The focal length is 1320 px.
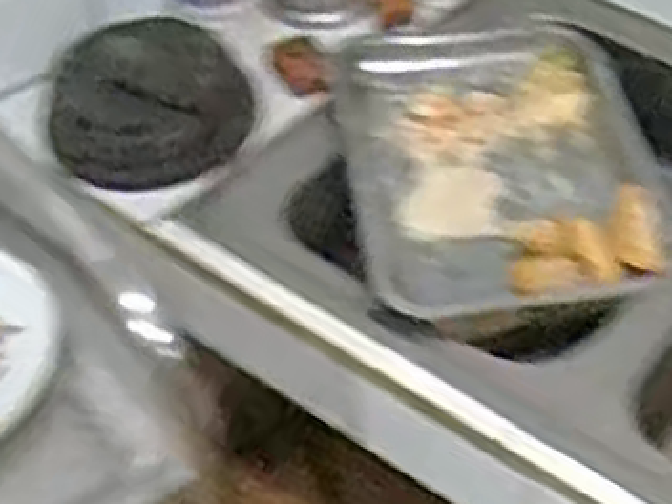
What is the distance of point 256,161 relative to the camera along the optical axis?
3.838 feet

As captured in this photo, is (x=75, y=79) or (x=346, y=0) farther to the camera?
(x=346, y=0)

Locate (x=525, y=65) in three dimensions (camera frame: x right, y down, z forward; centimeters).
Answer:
(17.9, -17.6, 124.2)

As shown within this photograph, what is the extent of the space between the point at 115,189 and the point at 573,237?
38.5 centimetres

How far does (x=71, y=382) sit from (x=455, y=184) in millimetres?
379

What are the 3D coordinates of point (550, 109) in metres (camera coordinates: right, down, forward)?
(0.194, -0.129, 1.190)

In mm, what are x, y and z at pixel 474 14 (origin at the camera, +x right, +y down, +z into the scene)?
(138, -236, 1318)

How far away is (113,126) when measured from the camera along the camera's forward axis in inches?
45.37

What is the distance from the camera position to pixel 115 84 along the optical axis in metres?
1.166

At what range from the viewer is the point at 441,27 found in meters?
1.310

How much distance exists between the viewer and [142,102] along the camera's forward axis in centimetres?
116.4

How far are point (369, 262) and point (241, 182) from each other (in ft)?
0.490

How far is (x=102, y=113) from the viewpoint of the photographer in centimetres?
115.6

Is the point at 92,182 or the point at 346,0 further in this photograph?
the point at 346,0

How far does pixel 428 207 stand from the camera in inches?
44.54

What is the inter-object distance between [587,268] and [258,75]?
13.61 inches

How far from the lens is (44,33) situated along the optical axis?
1.222 meters

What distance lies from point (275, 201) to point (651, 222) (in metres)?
0.323

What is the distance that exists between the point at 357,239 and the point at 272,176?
0.105 meters

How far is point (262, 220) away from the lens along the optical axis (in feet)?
3.796
